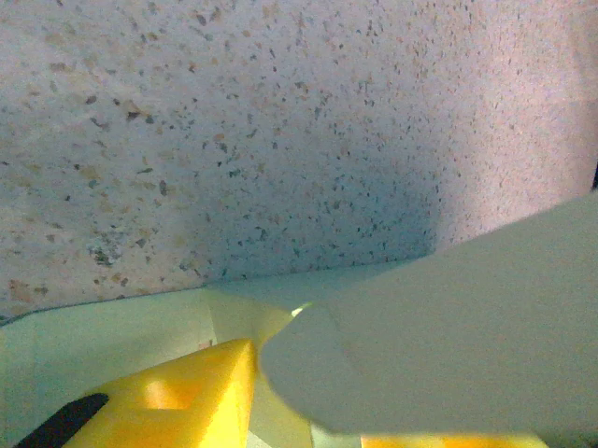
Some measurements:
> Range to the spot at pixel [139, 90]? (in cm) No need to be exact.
9 centimeters.
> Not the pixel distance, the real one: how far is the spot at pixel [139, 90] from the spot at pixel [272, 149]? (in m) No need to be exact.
0.04 meters.
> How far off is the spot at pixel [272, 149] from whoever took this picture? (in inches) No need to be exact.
5 inches.
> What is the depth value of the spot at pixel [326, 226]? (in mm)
140 millimeters.
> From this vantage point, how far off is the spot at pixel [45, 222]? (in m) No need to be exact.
0.08 meters.
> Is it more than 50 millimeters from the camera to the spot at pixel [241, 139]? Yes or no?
Yes.
